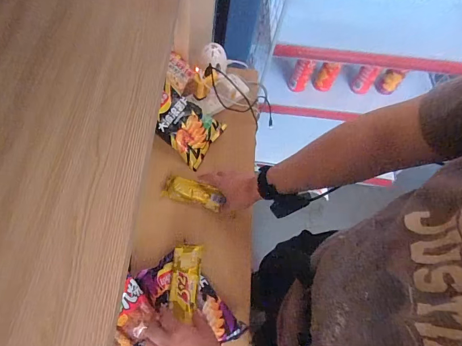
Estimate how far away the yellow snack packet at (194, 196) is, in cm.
72.2
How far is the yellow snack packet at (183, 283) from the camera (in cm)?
59.4
